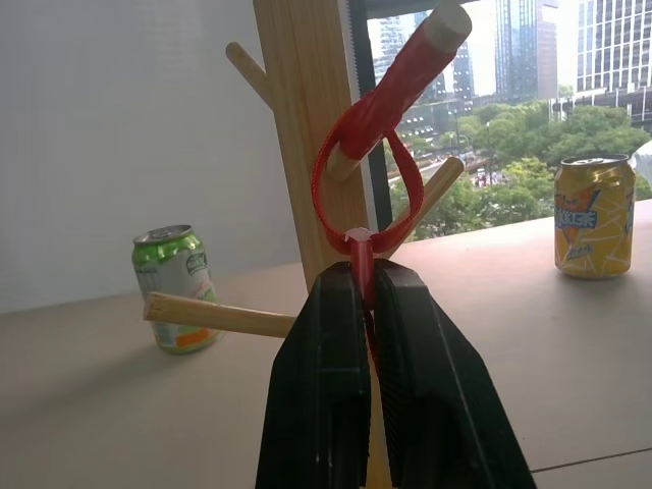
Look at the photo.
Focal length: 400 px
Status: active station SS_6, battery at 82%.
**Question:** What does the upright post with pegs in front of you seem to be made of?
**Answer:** Light-coloured wood

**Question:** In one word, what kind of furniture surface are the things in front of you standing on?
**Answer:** Table

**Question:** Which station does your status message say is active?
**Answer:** Station SS_6

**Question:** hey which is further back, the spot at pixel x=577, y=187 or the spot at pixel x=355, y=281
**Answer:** spot at pixel x=577, y=187

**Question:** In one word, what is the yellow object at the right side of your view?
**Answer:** Can

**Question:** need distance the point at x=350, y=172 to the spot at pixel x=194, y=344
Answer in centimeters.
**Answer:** 29.8

